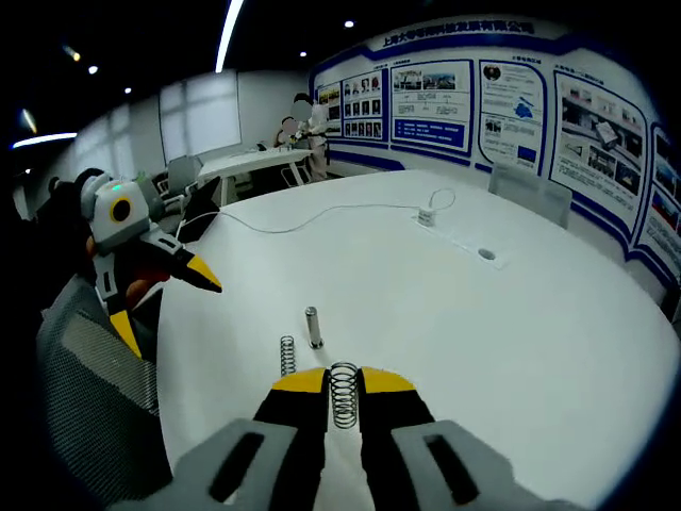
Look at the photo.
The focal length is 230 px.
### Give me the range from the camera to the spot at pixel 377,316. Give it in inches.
11.2

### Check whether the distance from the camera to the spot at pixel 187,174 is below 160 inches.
Yes

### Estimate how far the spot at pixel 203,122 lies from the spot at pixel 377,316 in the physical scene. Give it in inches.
184.3

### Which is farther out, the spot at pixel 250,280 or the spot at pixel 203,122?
spot at pixel 203,122

